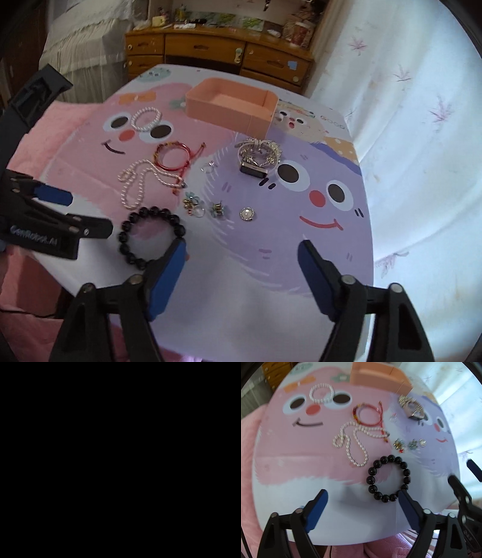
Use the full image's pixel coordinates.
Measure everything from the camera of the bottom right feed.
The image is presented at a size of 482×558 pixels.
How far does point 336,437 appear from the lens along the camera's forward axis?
0.176m

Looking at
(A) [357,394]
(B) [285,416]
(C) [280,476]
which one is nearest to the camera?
(C) [280,476]

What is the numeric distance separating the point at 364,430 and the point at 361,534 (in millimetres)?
205

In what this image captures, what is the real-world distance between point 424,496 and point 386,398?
26.9cm

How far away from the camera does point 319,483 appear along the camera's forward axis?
0.511 ft

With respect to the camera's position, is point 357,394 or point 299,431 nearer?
point 299,431

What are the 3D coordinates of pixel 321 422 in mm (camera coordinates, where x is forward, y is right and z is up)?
(178, -80, 76)

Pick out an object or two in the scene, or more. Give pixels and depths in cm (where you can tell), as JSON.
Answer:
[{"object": "black bead bracelet", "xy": [388, 478]}, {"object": "long pearl necklace", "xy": [356, 442]}, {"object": "small pearl bracelet", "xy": [321, 392]}, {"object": "pink blanket", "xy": [243, 445]}, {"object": "cartoon-print table", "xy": [290, 496], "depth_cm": 13.9}, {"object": "empty peach tray", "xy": [378, 376]}]

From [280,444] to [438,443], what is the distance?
41.5 centimetres

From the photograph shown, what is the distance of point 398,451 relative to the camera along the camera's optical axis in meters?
0.197

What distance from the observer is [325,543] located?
13.2 cm

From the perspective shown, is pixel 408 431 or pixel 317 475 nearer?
pixel 317 475

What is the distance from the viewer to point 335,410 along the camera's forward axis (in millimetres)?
189

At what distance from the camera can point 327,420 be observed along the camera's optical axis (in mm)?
181

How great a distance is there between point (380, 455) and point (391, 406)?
5.51 inches

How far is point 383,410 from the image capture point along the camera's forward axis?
0.697 ft

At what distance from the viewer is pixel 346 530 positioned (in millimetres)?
146

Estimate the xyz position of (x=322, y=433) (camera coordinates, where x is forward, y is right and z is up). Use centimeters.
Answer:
(17.3, -7.5, 5.0)
